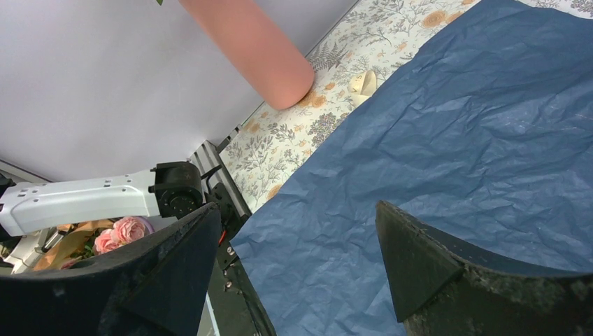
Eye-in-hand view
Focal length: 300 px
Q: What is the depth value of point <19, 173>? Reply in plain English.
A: Around 0.656 m.
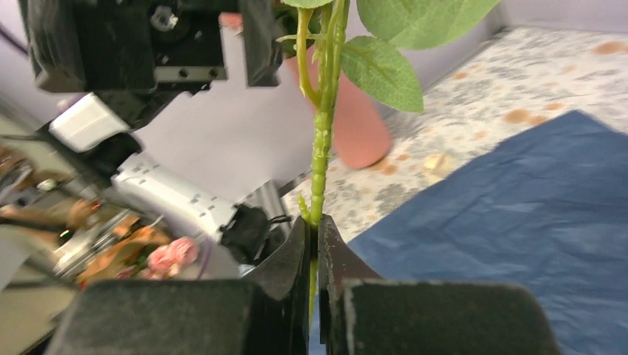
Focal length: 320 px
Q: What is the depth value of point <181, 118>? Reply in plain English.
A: Around 0.741 m.
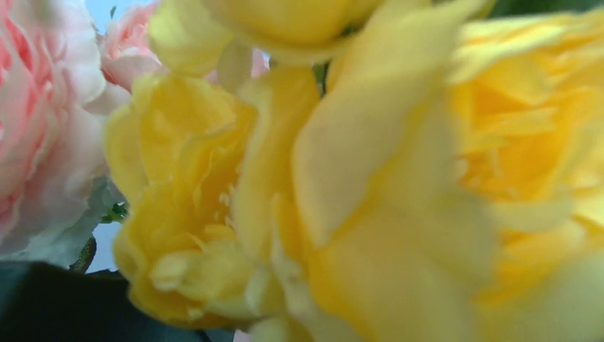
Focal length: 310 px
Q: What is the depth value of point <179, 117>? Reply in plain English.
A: Around 0.070 m.
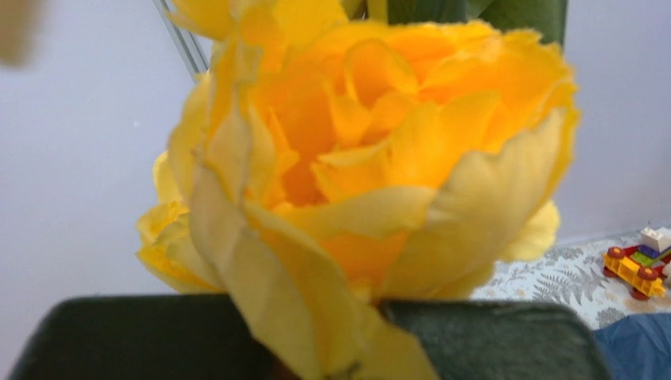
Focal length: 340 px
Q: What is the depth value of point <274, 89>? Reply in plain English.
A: Around 0.076 m.
